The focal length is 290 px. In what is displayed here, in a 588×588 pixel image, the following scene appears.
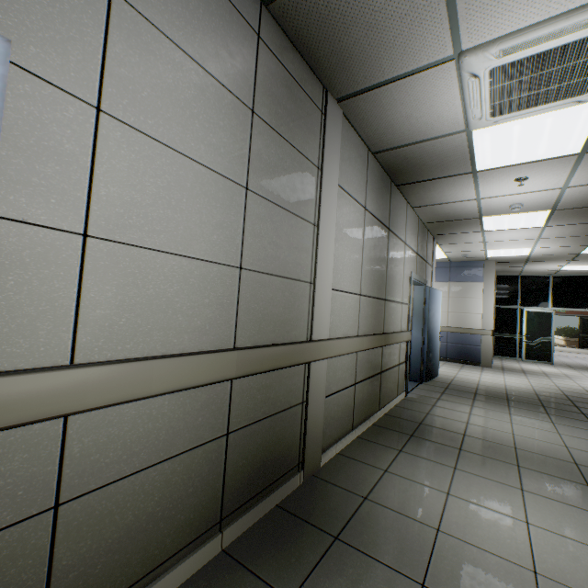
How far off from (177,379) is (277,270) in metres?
0.98

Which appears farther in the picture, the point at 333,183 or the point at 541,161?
the point at 541,161

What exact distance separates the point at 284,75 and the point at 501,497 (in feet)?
11.9

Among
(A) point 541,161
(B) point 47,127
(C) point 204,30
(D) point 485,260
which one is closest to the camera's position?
(B) point 47,127

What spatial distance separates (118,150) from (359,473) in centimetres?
286

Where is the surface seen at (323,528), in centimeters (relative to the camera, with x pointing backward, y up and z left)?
(-189, -151, -19)

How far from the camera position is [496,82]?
88.8 inches

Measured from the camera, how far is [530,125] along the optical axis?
9.20 ft

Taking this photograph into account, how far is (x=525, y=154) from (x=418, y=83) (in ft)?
6.03

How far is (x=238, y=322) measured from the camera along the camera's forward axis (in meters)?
1.76

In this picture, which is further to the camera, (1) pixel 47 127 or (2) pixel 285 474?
(2) pixel 285 474

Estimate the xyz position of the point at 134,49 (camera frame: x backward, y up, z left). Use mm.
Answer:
(-1224, 1019, 663)

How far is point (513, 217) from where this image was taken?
5.27 meters

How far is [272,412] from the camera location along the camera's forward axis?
81.1 inches

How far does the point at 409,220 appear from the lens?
509 centimetres

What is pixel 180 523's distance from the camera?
147cm

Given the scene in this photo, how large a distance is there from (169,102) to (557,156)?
4.10 m

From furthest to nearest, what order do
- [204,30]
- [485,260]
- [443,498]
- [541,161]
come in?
[485,260] → [541,161] → [443,498] → [204,30]

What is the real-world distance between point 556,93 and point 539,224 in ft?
13.6

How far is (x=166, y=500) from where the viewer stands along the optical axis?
4.61 ft

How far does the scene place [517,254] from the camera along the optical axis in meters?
8.15

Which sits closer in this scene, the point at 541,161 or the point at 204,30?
the point at 204,30

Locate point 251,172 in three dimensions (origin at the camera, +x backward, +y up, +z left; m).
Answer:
(-1.82, 0.75, 0.26)
